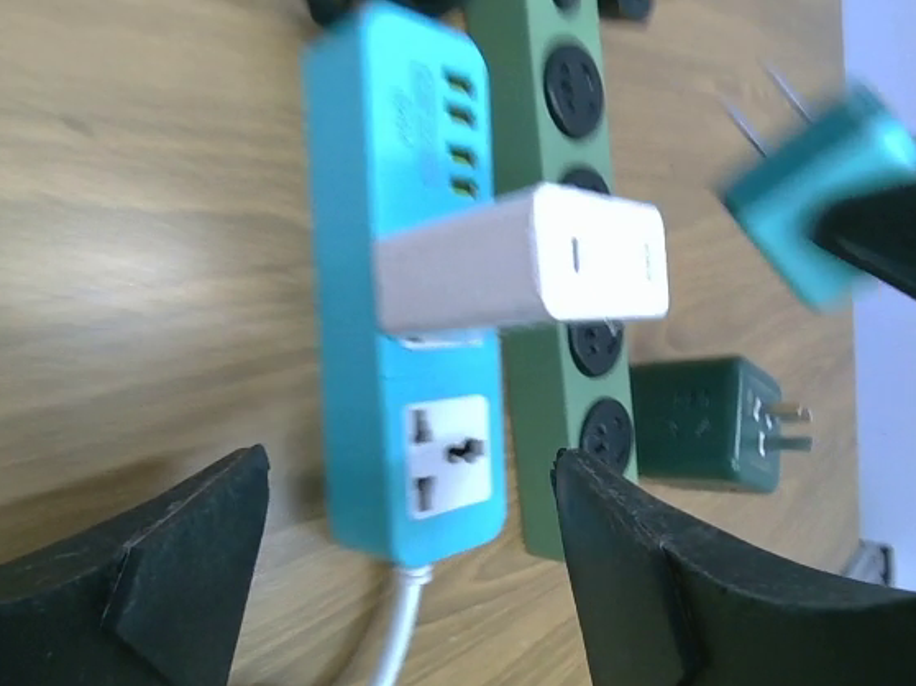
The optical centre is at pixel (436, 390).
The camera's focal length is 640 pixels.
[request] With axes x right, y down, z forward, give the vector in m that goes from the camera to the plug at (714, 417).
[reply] (0.121, 0.012, 0.278)
